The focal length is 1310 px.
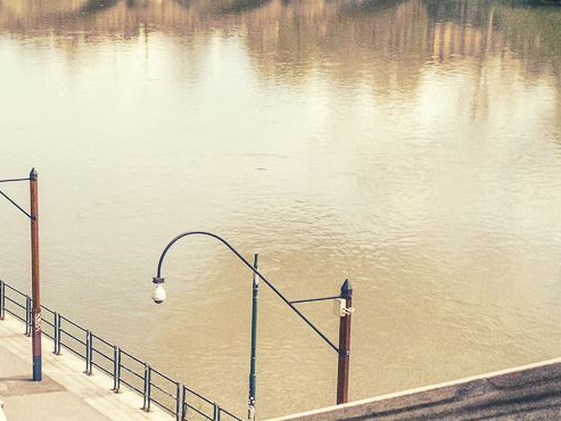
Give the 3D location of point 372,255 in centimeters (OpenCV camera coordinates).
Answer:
(197, 98, 2880)

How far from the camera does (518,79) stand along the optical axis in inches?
2172

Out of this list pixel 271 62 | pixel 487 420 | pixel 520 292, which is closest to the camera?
pixel 487 420

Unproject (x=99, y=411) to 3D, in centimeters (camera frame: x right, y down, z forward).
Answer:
(-245, 273, 1764)

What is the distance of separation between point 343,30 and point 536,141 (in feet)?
113

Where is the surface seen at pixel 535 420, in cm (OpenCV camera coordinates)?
(48, 40, 258)

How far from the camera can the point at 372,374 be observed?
72.1 ft

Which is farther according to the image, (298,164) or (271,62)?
(271,62)

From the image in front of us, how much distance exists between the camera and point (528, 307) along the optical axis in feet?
84.5

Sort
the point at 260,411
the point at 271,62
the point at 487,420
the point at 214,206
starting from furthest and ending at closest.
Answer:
the point at 271,62
the point at 214,206
the point at 260,411
the point at 487,420

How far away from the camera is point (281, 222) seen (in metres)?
31.4

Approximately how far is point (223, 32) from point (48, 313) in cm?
5305

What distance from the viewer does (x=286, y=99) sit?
50.3m

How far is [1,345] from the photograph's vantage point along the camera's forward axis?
792 inches

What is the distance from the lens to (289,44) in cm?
6854

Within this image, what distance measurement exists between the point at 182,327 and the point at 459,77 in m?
34.2

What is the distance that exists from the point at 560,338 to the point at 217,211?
10981 millimetres

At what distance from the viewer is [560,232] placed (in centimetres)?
3115

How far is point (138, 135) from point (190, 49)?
24.9 metres

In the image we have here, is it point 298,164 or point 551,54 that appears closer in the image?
point 298,164

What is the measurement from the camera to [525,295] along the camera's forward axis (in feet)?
87.0

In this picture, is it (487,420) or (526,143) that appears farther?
(526,143)

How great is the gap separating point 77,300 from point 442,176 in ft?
49.1
